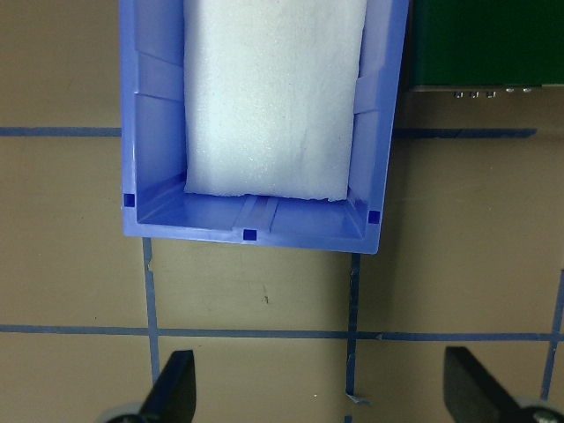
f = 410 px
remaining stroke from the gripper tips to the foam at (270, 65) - 0.24 m.
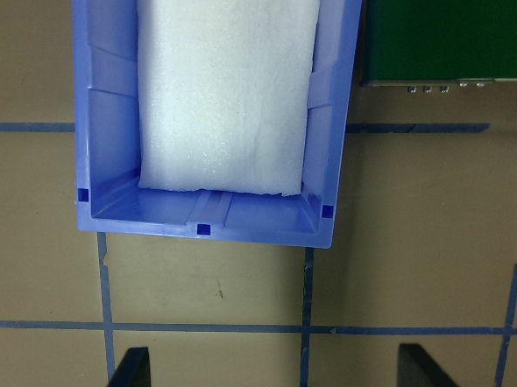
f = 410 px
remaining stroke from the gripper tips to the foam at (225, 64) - 0.24 m.
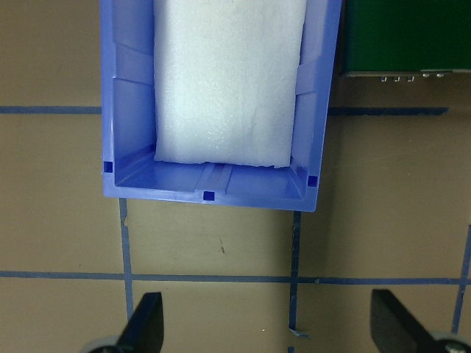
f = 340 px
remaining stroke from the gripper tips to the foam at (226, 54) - 0.24 m.
